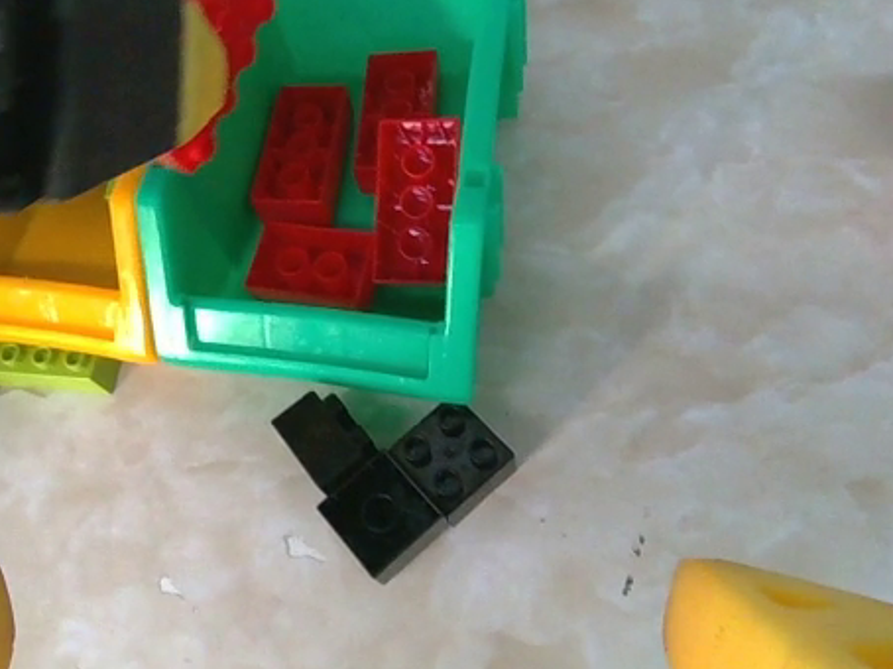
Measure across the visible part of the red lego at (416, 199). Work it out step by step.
Actual size ≈ 6.4 cm
Opposite edges: (413, 284), (419, 119)
Apparent size = √((419 - 413)² + (284 - 119)²) = 165 px
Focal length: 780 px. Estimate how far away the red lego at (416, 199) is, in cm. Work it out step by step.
Depth = focal length × actual size / apparent size = 780 × 6.4 / 165 = 30.3 cm
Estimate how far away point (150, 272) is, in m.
0.281
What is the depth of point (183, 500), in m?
0.304
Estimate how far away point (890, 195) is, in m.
0.292
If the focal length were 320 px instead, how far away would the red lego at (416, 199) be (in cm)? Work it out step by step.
Depth = focal length × actual size / apparent size = 320 × 6.4 / 165 = 12.4 cm
